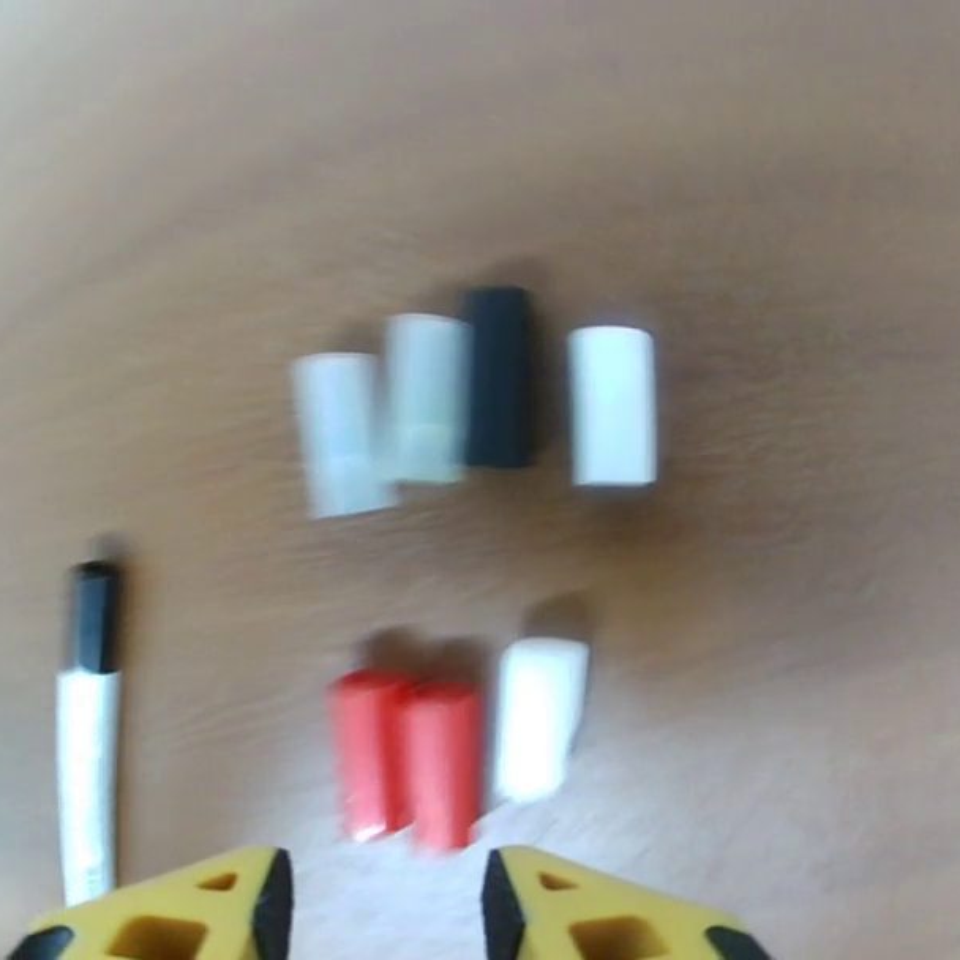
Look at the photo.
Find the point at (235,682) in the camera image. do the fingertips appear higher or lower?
lower
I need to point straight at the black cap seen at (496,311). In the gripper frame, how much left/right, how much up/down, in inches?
right by 0.7, then up by 2.5
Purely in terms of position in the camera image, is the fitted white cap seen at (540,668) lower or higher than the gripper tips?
higher
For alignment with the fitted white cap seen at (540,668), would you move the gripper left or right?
right
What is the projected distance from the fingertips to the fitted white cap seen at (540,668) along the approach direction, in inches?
1.9
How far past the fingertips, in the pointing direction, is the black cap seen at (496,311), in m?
0.081
